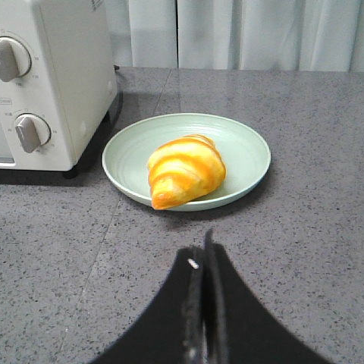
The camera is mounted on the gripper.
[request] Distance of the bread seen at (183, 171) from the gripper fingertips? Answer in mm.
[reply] 243mm
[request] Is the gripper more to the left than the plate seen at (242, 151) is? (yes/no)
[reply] yes
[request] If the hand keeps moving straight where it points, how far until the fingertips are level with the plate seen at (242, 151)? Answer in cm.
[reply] 35.2cm
